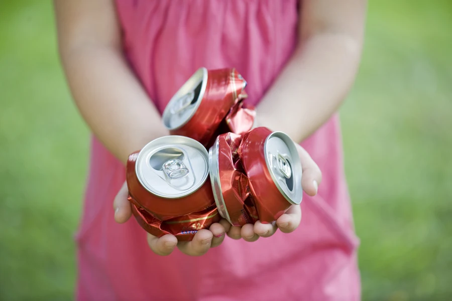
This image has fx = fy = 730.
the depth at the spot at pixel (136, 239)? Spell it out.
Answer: twenty-seven inches
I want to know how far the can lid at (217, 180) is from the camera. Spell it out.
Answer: twenty inches
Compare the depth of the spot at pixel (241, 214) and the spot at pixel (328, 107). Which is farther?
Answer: the spot at pixel (328, 107)
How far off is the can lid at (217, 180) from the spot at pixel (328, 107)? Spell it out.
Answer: seven inches
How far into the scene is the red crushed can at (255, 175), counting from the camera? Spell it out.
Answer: twenty inches
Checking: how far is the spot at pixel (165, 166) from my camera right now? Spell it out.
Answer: twenty inches
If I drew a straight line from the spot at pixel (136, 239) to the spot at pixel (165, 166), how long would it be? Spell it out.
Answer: seven inches
